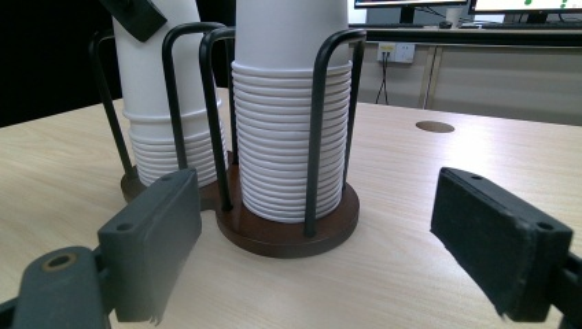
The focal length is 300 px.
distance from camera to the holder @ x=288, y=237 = 18.5 centimetres
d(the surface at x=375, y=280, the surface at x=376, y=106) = 38.0 centimetres
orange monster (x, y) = Orange monster not found
